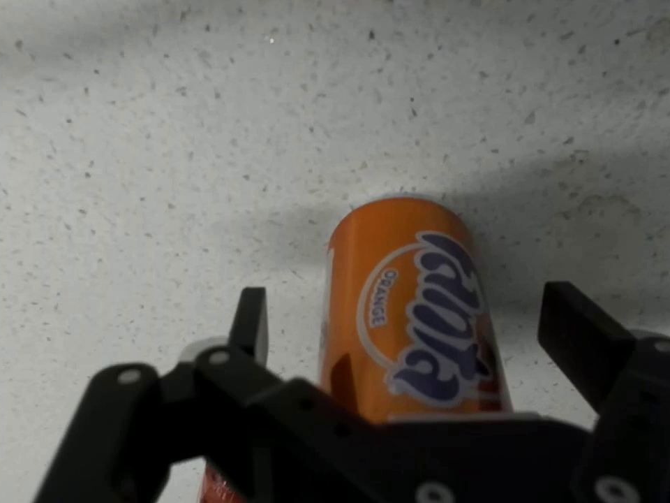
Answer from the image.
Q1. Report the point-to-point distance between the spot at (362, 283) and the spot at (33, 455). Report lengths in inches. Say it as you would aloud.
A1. thirteen inches

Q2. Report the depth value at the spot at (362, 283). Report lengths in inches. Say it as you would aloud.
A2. six inches

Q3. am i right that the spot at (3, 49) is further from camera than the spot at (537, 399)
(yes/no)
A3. no

